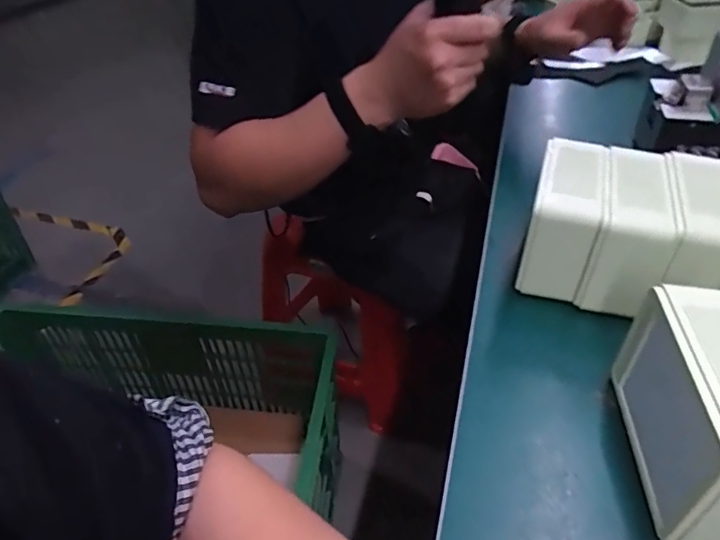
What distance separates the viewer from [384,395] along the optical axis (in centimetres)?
120.1

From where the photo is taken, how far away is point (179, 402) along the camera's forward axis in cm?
32.5

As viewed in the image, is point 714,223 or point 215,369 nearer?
point 714,223

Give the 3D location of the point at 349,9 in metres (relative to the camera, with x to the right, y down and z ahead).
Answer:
(-0.014, -0.342, 0.666)

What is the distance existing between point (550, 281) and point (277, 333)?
560 millimetres

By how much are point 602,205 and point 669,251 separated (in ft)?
0.204

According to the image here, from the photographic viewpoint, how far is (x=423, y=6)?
0.487 metres

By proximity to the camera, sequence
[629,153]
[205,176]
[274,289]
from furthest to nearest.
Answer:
[274,289] → [205,176] → [629,153]

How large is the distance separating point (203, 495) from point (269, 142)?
1.205 feet

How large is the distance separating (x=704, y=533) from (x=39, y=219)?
2.156 metres

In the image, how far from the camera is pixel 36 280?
159.2 cm

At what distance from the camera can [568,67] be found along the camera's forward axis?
36.62 inches

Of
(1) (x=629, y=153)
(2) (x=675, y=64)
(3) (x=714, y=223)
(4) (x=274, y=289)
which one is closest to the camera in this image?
(3) (x=714, y=223)

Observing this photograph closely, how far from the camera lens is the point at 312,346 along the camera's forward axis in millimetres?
938

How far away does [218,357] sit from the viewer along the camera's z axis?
3.291 feet

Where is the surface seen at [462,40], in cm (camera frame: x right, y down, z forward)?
(8.9, -20.0, 44.2)

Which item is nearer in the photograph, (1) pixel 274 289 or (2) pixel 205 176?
(2) pixel 205 176

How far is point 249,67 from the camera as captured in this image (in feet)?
2.035

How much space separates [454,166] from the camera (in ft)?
2.994

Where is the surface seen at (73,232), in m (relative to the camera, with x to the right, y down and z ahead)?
(-1.053, -0.138, 1.863)

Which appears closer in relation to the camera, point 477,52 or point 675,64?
point 477,52

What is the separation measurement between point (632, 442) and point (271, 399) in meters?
0.921

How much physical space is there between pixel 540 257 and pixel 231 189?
34.5cm
